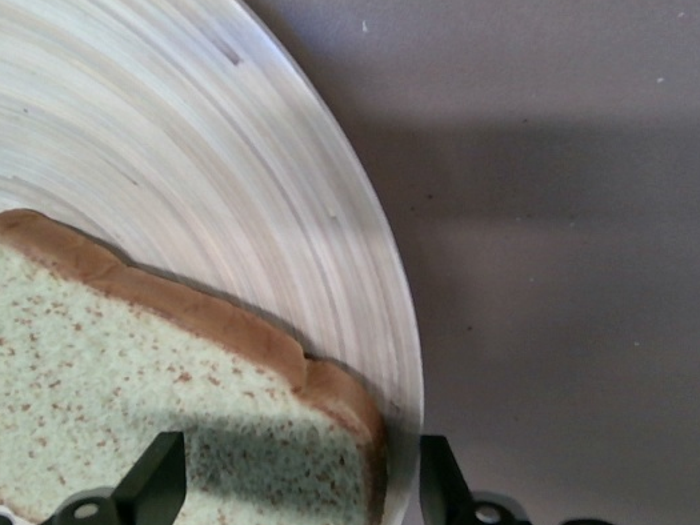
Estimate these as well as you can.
Would the part of the plate at (99, 88) survive a crop that discards the left half of the image? -> no
From the wrist camera's view, if the gripper slides right, is it moving toward or away from the bread at (102, 355)? -> away from
If the left and right halves of the photo were swapped, would the part of the plate at (99, 88) end up in the right half? -> yes
If a right-to-left scan line sweeps across the photo, does it pass the gripper before or after the bread at (102, 355)? -> before
